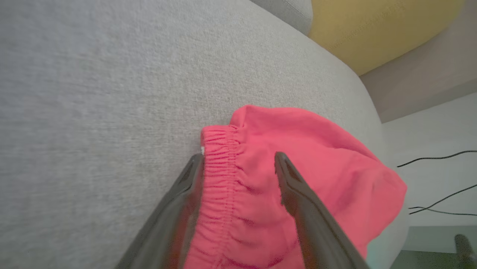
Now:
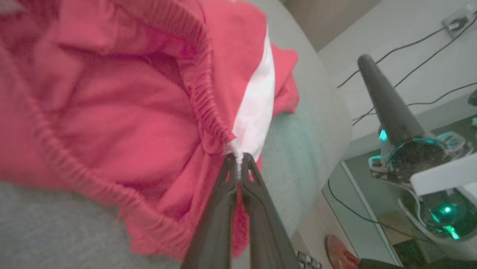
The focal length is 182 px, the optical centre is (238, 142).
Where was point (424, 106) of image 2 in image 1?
out of view
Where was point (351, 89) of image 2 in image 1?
[412, 173]
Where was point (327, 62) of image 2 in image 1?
[391, 138]
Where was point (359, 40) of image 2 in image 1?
[433, 127]
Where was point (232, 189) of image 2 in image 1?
moved
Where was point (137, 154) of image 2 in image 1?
out of view
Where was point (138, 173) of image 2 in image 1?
out of view
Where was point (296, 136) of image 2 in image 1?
[368, 251]
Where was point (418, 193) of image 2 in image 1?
out of view
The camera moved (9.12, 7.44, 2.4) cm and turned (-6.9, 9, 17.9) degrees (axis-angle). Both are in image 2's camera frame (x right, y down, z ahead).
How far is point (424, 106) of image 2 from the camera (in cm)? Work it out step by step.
Same point in image 1: out of view, so can't triangulate
Depth ~ 73.5 cm
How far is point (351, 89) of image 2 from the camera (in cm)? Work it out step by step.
Same point in image 1: (412, 173)
Lens distortion: too large to triangulate
Depth ~ 90.1 cm
